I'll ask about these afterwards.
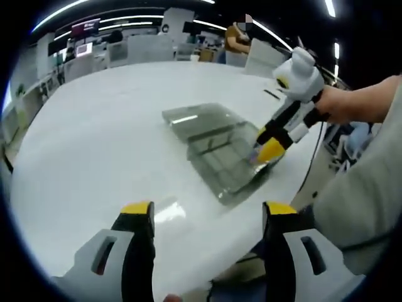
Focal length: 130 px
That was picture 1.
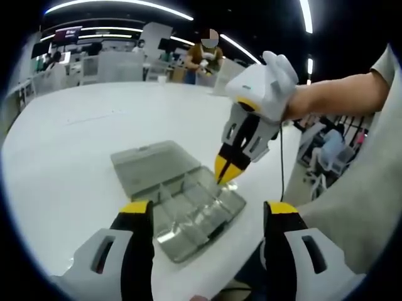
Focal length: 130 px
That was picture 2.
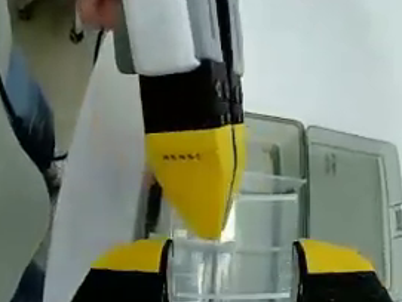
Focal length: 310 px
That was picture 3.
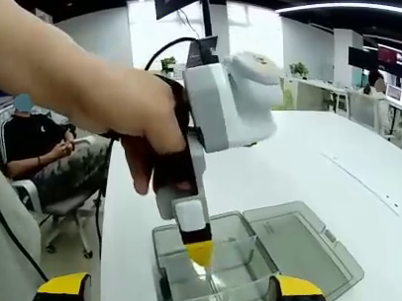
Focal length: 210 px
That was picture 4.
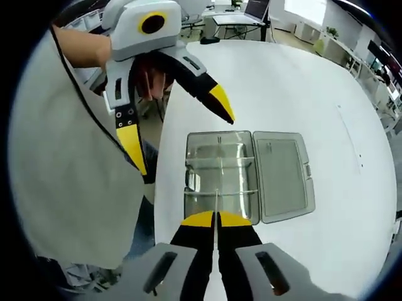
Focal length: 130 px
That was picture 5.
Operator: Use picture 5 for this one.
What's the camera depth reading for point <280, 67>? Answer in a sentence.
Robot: Point <280, 67> sits about 383mm away.
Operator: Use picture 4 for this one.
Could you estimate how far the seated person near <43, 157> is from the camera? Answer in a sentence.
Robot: That's 865mm.
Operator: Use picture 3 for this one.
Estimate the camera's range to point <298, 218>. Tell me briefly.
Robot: Estimated at 238mm.
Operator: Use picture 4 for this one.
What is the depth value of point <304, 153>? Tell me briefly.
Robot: Depth: 542mm.
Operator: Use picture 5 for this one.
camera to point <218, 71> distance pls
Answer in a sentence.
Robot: That's 380mm.
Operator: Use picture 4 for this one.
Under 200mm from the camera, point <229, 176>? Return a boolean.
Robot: false
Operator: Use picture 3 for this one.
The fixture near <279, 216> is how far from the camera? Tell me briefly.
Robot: Around 269mm.
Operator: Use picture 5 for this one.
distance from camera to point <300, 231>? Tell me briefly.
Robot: Estimated at 188mm.
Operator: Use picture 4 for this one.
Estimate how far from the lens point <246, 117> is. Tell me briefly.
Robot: About 145mm.
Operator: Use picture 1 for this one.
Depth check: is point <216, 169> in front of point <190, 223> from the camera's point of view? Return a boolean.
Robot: false
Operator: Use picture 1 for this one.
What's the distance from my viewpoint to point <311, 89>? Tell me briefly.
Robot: About 138mm.
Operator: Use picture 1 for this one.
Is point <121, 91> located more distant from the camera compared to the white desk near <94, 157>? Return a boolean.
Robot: true
